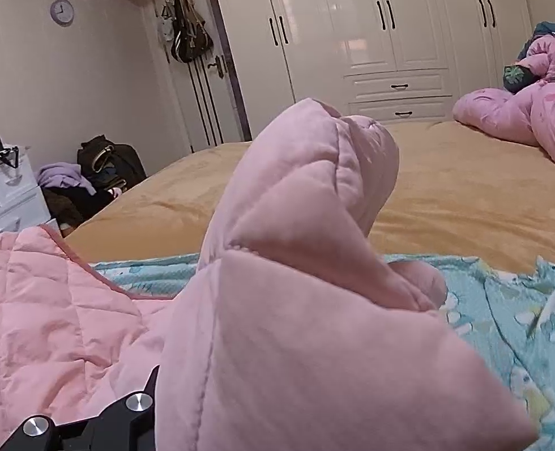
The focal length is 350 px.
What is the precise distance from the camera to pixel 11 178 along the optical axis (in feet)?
4.365

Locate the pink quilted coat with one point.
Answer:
[42,320]

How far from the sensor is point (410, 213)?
0.641m

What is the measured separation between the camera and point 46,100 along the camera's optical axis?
188.6 cm

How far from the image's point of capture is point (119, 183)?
6.645ft

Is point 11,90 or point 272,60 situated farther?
point 272,60

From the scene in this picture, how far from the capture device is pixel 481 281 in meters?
0.402

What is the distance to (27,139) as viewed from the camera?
1.747m

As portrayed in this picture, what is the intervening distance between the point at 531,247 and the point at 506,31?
249.0 centimetres

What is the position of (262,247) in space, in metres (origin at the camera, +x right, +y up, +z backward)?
(-0.003, -0.005, -0.081)

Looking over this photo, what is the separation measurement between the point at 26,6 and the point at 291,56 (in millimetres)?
2032

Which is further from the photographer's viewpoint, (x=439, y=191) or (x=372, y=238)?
(x=439, y=191)

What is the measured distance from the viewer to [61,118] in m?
2.033

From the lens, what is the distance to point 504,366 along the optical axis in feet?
0.888

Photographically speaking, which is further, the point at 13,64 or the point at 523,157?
the point at 13,64

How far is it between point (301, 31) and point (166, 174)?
5.420 ft

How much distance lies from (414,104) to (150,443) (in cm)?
271.1

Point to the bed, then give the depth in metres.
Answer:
(473, 195), 0.684 metres

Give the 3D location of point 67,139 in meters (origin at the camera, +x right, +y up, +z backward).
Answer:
(-1.474, 0.642, -2.085)
